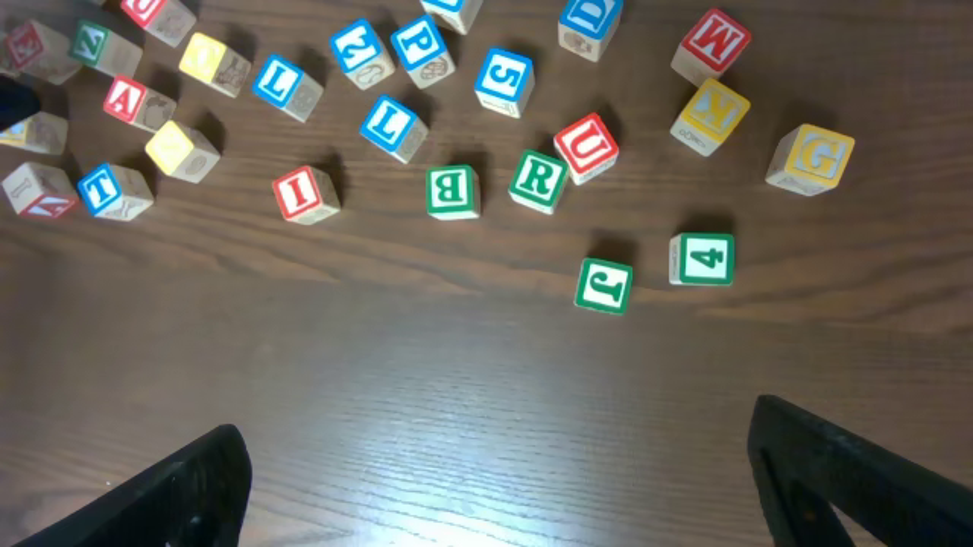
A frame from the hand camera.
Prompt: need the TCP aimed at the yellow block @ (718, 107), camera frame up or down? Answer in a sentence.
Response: Per the wrist feed, pointing the jaws at the yellow block @ (718, 107) needs a move up.

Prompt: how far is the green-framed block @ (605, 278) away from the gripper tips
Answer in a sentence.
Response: The green-framed block @ (605, 278) is located 21.9 cm from the end effector's fingertips.

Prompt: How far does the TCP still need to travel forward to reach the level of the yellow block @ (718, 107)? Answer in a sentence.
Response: Projected onto the approach axis, the distance from the fingertips to the yellow block @ (718, 107) comes to 23.4 cm.

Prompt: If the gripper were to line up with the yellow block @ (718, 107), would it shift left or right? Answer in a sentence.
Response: Aligning the TCP with the yellow block @ (718, 107) requires a shift to the right.

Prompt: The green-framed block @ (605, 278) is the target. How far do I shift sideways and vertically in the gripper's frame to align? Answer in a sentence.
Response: The alignment correction needed for the green-framed block @ (605, 278) in gripper coordinates is 7.4 cm right and 5.7 cm down.

